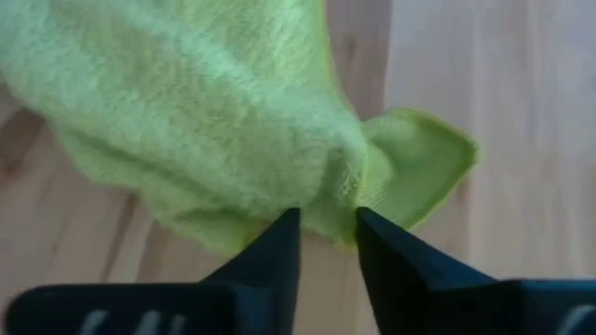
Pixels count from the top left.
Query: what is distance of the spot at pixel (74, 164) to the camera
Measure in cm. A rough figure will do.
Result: 12 centimetres
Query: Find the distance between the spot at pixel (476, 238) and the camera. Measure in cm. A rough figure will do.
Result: 13 centimetres
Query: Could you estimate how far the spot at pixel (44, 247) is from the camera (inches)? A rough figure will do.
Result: 5 inches
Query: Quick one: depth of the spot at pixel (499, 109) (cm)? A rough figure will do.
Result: 14 centimetres
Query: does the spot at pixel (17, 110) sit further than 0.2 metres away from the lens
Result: No
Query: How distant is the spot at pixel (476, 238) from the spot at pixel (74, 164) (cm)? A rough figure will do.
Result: 17 centimetres
